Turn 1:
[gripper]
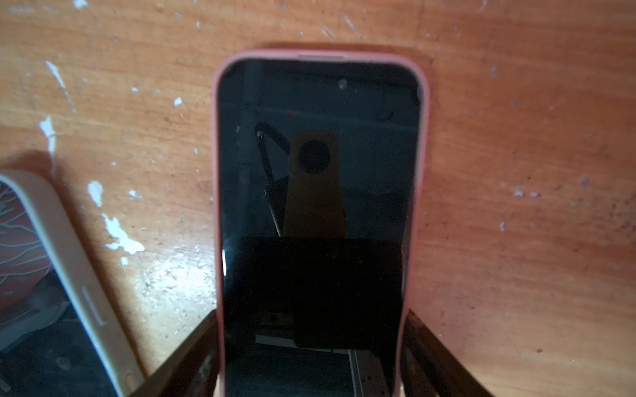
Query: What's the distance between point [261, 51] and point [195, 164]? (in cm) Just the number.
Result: 4.8
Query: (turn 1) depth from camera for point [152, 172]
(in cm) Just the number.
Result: 9.0
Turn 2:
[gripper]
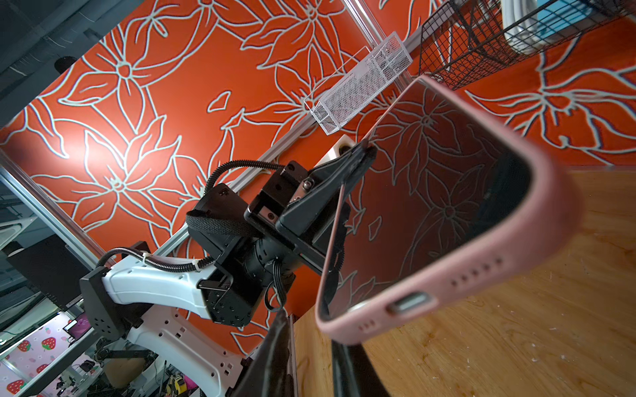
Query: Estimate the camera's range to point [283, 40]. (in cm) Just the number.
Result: 66.5
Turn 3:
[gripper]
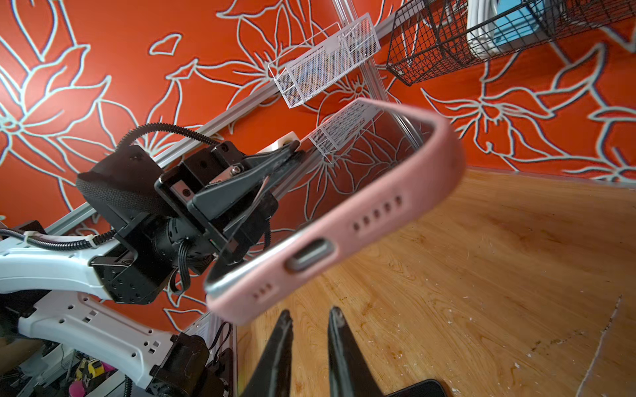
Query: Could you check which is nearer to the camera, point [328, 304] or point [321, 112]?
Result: point [328, 304]
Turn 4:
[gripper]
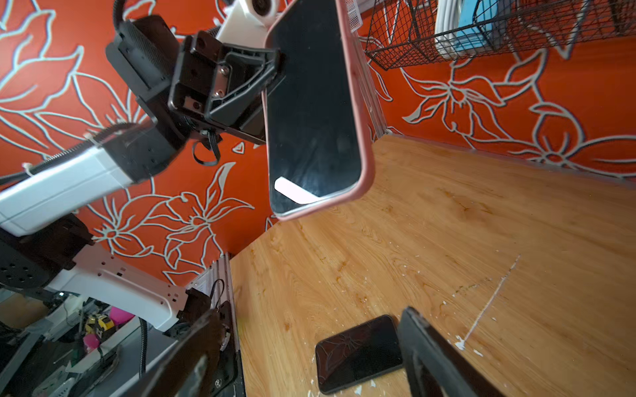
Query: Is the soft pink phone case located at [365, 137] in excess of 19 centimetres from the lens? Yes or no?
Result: No.
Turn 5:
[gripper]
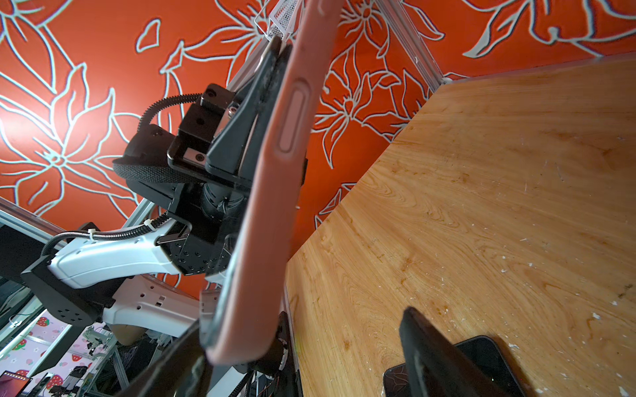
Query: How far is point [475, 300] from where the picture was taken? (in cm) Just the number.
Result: 28.9
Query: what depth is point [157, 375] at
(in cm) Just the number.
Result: 6.1
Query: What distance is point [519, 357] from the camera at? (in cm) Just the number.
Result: 23.1
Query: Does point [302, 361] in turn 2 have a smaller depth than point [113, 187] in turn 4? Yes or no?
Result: No.
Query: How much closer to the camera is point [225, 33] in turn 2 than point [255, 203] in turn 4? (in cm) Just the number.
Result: 14.8
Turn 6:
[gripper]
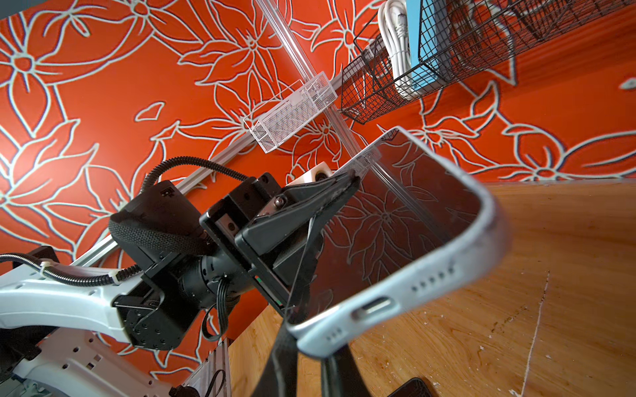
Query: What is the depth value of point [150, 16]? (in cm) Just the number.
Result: 62.4
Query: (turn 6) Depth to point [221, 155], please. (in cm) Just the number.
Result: 68.4
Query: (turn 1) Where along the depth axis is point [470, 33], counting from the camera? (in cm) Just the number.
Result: 8.3
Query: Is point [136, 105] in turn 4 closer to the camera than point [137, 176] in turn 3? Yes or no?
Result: No.
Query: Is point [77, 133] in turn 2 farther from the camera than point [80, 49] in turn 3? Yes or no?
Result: Yes.
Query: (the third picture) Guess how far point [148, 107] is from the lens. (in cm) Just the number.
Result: 56.3
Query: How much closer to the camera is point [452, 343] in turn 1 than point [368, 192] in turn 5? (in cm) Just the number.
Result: 50.8
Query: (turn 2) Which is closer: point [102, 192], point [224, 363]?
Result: point [224, 363]
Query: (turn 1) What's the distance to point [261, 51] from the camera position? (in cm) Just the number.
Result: 8.3
